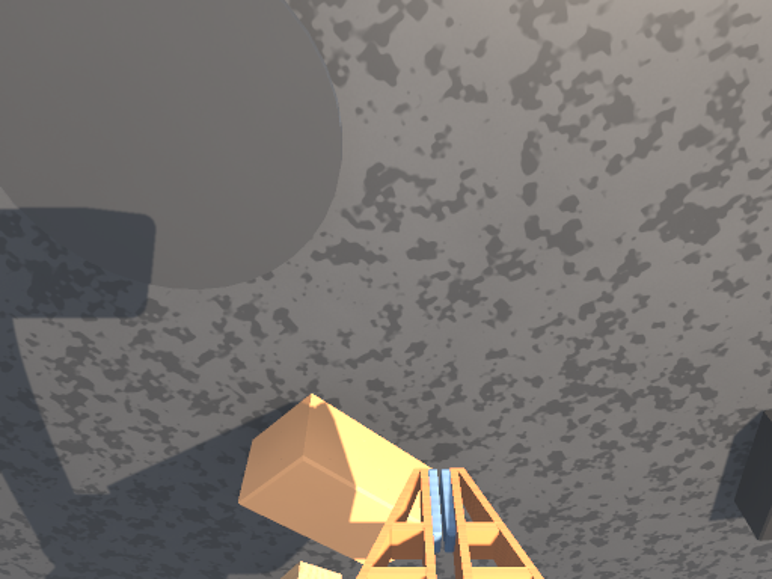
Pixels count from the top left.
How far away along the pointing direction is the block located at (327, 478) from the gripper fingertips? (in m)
Roughly 0.037 m.
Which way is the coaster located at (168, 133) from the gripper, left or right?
Left.
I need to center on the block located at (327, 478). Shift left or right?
Left.
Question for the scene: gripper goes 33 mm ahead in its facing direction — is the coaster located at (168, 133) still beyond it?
Yes.
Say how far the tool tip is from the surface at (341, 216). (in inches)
Roughly 3.1 in.
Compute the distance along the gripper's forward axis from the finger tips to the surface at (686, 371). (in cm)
Roughly 7.0 cm.
